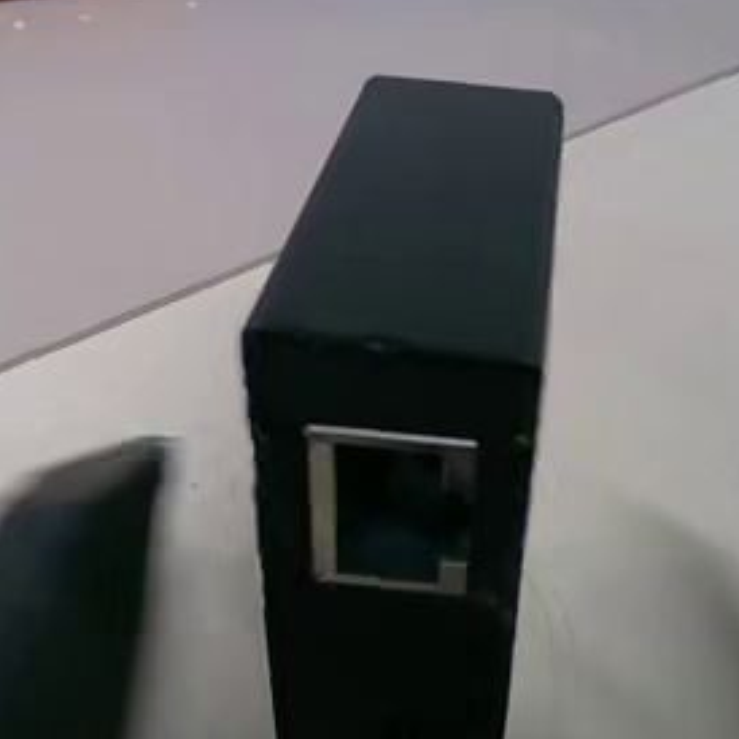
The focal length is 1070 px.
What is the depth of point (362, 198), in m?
0.086
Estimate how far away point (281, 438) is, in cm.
7.4
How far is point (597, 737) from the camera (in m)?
0.102
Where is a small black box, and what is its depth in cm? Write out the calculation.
Pixel: (411, 459)
Edge pixels: (258, 453), (526, 481)
Span in the image = sqrt((526 - 258)^2 + (481 - 453)^2) = 269 px
Actual span: about 1.9 cm
Distance = focal length * actual span / span in the image = 1070 * 1.9 / 269 = 7.6 cm
